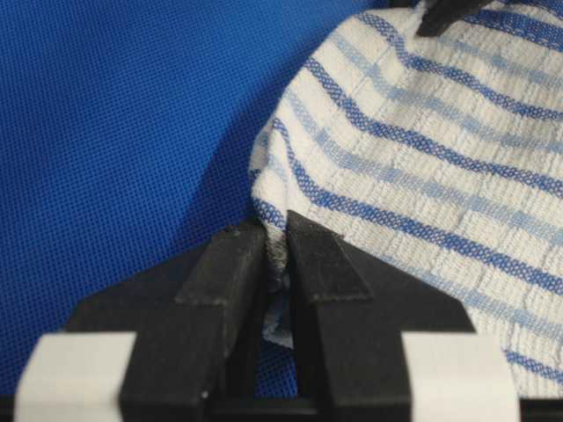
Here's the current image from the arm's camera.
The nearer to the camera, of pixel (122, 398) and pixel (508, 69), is pixel (122, 398).
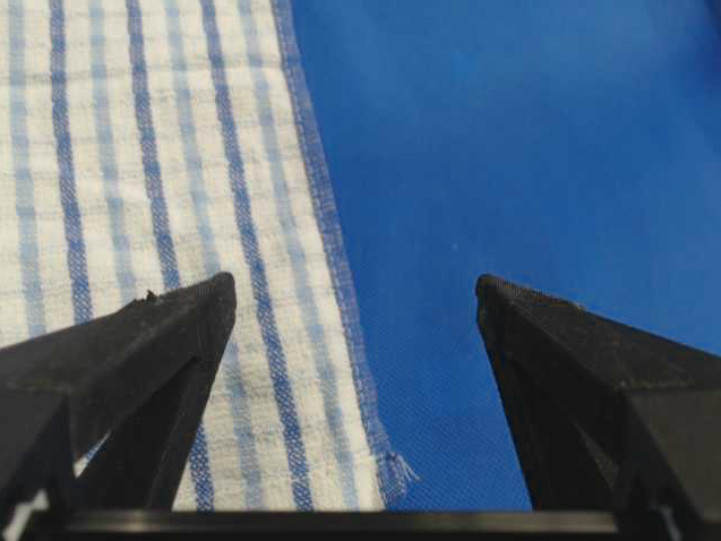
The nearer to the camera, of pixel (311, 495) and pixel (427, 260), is pixel (311, 495).
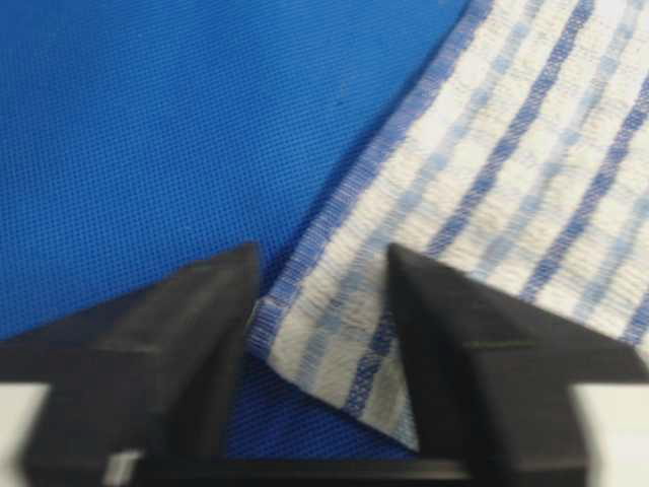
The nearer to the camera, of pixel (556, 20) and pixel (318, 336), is pixel (318, 336).
